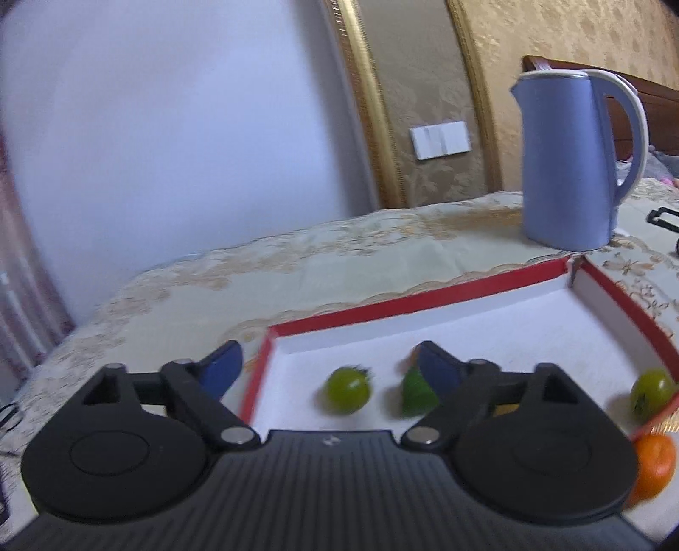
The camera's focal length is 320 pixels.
estimated depth of the green round fruit @ (x=347, y=387): 206 millimeters
the green round fruit @ (x=347, y=387) breadth: 31 millimeters
